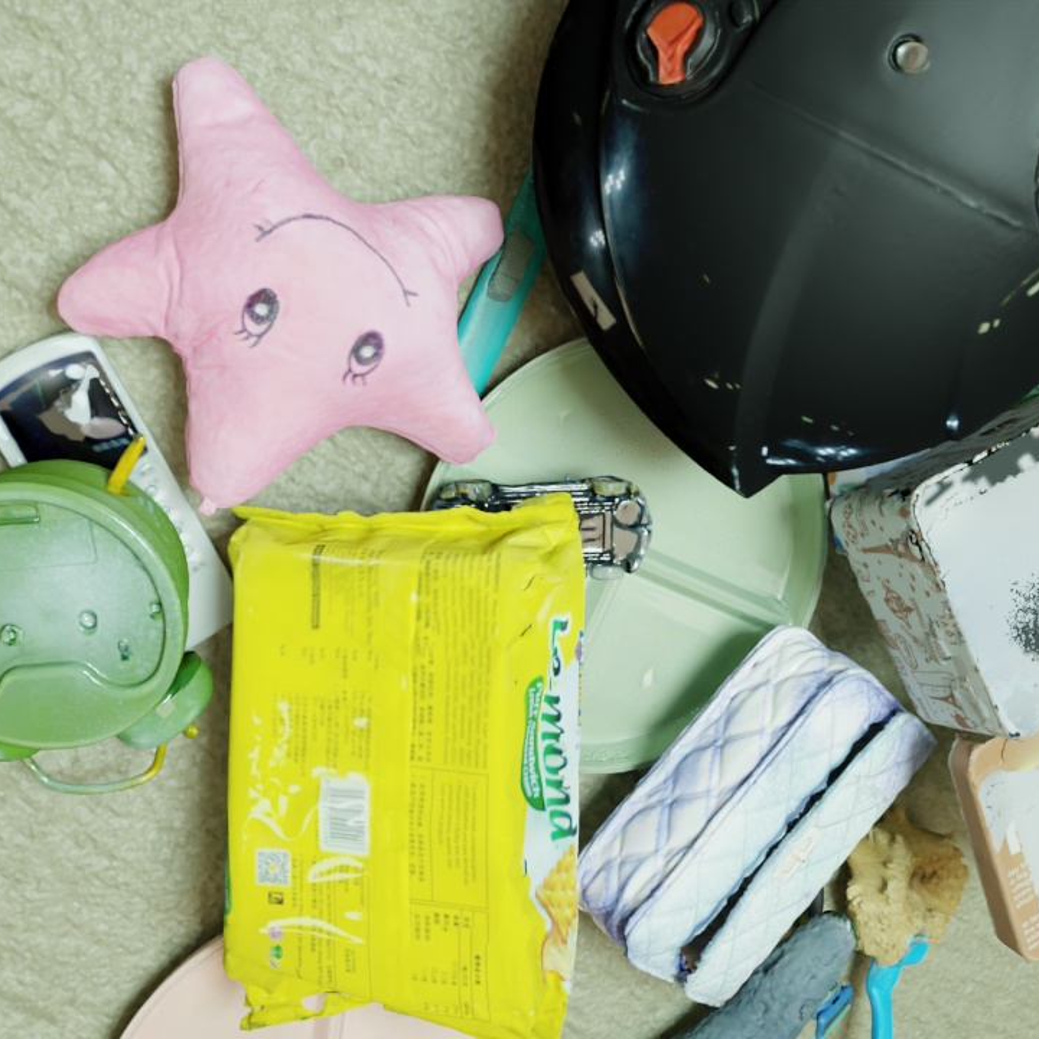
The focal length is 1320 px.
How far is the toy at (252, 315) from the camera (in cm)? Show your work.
Opposite edges: (212, 57), (212, 515)
True span ≈ 19.5 cm
Apparent span = 515 − 57 = 458 px
Depth = focal length × true span ÷ apparent span = 1320 × 19.5 ÷ 458 = 56.2 cm
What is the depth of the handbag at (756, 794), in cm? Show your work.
Opposite edges: (875, 677), (629, 962)
True span ≈ 19.7 cm
Apparent span = √((875 − 629)² + (962 − 677)²) = 376 px
Depth = focal length × true span ÷ apparent span = 1320 × 19.7 ÷ 376 = 69.2 cm
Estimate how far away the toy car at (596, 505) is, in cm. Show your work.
Opposite edges: (428, 508), (646, 501)
True span ≈ 10.2 cm
Apparent span = √((646 − 428)² + (508 − 501)²) = 218 px
Depth = focal length × true span ÷ apparent span = 1320 × 10.2 ÷ 218 = 61.8 cm
